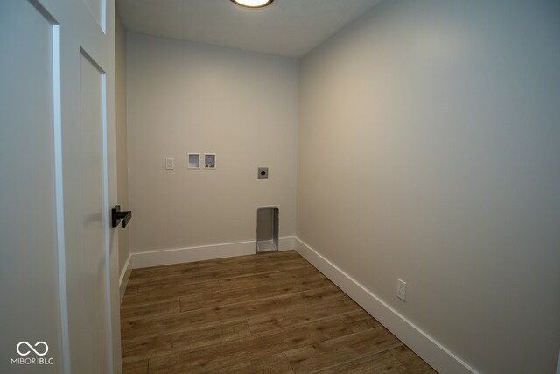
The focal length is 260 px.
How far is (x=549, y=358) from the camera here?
3.61 ft

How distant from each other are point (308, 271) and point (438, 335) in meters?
1.43

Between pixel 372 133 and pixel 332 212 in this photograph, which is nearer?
pixel 372 133

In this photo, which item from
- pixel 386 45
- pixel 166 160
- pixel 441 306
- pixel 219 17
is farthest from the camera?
pixel 166 160

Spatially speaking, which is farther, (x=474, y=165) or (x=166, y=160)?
(x=166, y=160)

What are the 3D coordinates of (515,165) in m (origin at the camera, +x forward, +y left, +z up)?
(1.19, -1.07, 0.10)

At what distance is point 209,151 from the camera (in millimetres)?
2949

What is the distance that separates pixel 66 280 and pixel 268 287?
6.60 ft

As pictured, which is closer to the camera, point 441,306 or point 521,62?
point 521,62

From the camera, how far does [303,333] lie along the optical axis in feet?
6.04

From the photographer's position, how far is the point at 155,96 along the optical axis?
106 inches

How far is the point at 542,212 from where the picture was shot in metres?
1.11

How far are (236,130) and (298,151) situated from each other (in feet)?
2.64

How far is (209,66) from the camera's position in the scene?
286 centimetres

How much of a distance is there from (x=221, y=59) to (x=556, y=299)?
3.15 m

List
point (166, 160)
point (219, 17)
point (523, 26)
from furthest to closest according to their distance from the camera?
1. point (166, 160)
2. point (219, 17)
3. point (523, 26)

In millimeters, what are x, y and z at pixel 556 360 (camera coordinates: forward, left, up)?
(1059, -1109, -696)

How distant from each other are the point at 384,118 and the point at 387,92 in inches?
7.3

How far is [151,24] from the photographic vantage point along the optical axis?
241 centimetres

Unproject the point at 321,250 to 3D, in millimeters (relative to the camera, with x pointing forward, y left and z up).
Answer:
(2854, -450, -682)

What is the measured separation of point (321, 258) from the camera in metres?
2.81

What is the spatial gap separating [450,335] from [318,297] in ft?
3.45

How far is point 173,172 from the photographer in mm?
2830
